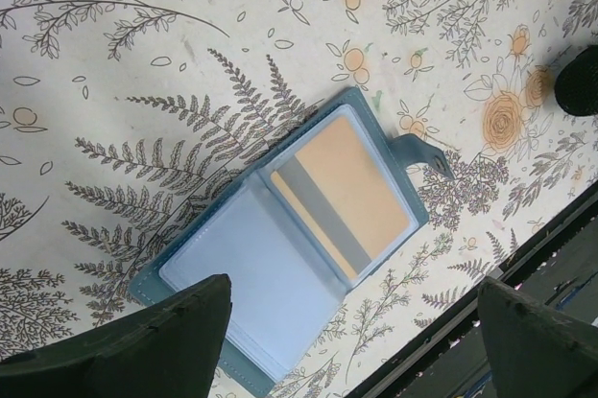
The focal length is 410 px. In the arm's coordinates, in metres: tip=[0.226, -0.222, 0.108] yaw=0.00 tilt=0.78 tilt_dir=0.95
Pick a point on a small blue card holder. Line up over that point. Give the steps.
Small blue card holder: at (249, 364)
Where the gripper would land: (275, 231)
Gap right in the image ≈ -0.020 m
Gap up in the image ≈ -0.071 m
Image right, in the arm's axes = (cos(yaw), sin(yaw)) = (cos(0.00), sin(0.00)) = (1.000, 0.000)
Image up, in the arm's axes = (-sin(yaw), cos(yaw)) = (0.000, 1.000)
Move = gap right · image right + gap up · image up = -0.020 · (1.000, 0.000) + (-0.071) · (0.000, 1.000) = (-0.020, -0.071) m
Goal = tip + move = (0.226, -0.222) + (-0.020, -0.071) = (0.206, -0.293) m
Distance to move = √((-0.020)² + (-0.071)²) = 0.074 m
Lined up to begin with (within 0.02 m)? 0.074 ≥ 0.02, so no
